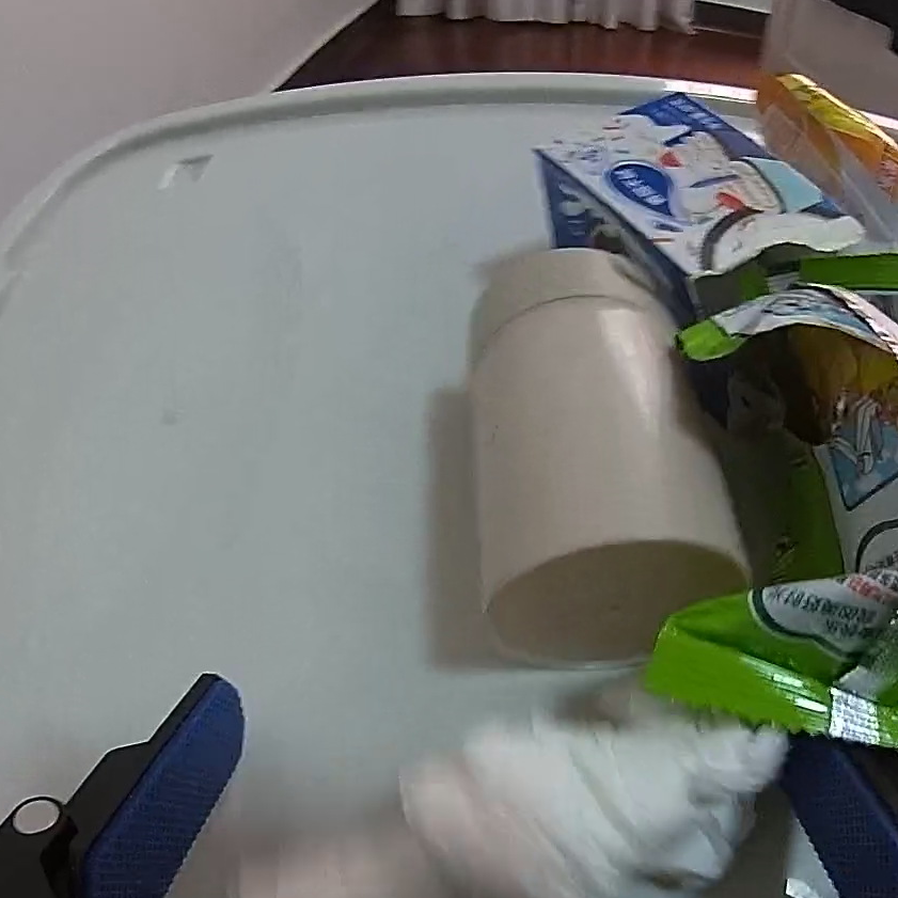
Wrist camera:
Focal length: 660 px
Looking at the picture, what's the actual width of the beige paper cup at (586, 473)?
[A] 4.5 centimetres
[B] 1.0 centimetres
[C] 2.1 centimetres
[A] 4.5 centimetres
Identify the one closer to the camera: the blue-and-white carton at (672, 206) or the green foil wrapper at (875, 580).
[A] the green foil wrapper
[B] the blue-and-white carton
[A] the green foil wrapper
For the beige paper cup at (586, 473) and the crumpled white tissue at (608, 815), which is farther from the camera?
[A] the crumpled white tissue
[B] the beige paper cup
[B] the beige paper cup
